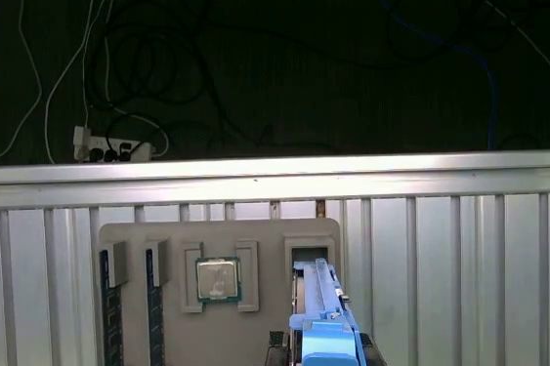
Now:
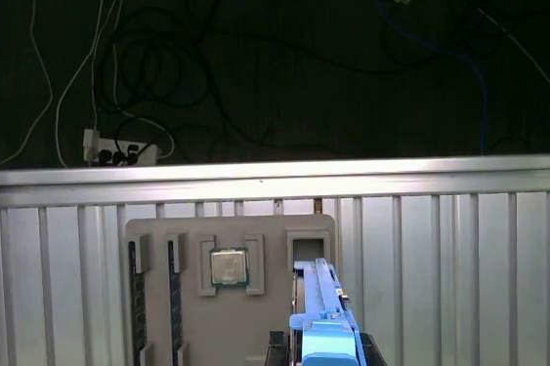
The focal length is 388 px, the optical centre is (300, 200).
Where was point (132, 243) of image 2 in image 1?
[104, 252]
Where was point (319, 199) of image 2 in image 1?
[322, 201]
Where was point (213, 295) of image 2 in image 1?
[199, 312]
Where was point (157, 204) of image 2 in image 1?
[136, 206]
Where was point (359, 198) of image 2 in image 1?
[368, 200]
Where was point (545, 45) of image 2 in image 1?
out of view
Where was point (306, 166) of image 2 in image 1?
[307, 163]
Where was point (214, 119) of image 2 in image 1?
[210, 116]
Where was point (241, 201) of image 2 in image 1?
[233, 203]
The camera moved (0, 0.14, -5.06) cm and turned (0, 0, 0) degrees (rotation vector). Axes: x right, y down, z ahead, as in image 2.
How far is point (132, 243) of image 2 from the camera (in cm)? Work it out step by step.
In image 1: (104, 252)
Lens distortion: small
Without the rotation = (104, 252) rotated by (0, 0, 0) degrees = (104, 252)
Shift in x = 104 - 132 = -28 px
Pixels from centre = 104 - 300 = -196 px
Depth = (focal length · move right - pixels from centre · move ahead) / shift = (388 · 0 - (-196) · (-5.06)) / (-28) = (0 - 991.76) / (-28) = -991.76 / (-28) = 35.4 cm
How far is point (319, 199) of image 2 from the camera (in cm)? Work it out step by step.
In image 1: (322, 201)
Lens distortion: small
Without the rotation = (322, 201) rotated by (0, 0, 0) degrees = (322, 201)
Shift in x = 322 - 319 = 3 px, too small to triangulate
Depth ≈ 38.9 cm
